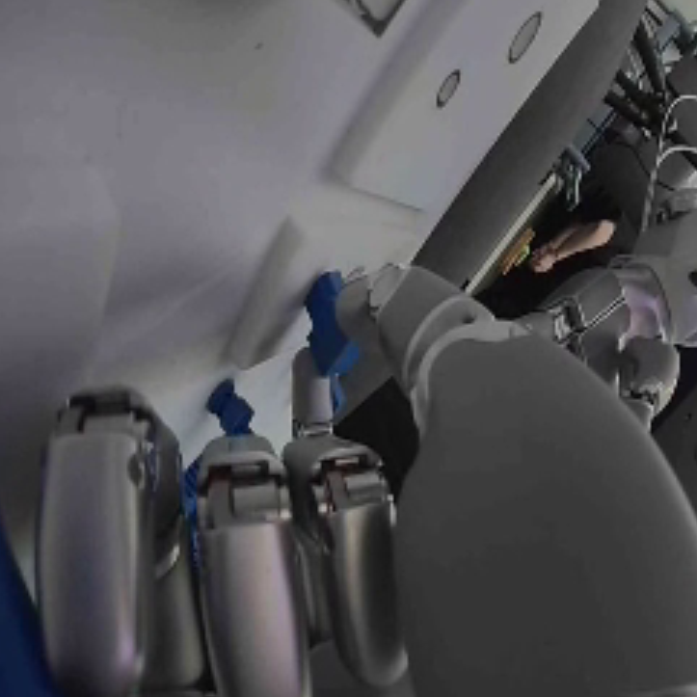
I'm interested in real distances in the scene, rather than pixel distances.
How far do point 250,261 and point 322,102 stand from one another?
4.2 cm

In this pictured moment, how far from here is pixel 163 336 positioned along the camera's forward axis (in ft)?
0.324

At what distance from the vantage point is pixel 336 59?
8.5 centimetres

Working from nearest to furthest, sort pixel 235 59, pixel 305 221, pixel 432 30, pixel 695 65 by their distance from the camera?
pixel 235 59, pixel 432 30, pixel 305 221, pixel 695 65

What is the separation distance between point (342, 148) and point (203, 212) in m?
0.049

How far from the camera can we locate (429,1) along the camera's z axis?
0.302 ft

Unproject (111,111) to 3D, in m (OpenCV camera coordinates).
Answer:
(-0.036, -0.029, 0.050)

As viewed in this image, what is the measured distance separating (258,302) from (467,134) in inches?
4.40

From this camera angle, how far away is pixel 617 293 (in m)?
0.268

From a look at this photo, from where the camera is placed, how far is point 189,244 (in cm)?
8.7

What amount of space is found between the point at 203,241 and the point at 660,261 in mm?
329

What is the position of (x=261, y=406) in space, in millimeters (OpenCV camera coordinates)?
(-46, 24, 202)

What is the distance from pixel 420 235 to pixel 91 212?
0.194m

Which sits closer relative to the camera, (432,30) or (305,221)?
(432,30)

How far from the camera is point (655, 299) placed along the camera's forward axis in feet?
0.835

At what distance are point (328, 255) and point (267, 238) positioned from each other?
0.036 metres

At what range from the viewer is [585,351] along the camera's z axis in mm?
271

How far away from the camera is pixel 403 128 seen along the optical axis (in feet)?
0.391

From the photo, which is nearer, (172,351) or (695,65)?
(172,351)

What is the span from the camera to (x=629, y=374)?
0.786 ft

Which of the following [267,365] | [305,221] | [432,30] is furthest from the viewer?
[267,365]

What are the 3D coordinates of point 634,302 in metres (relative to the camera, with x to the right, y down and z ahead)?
(0.232, -0.036, 0.263)

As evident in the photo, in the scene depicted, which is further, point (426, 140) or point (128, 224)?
point (426, 140)
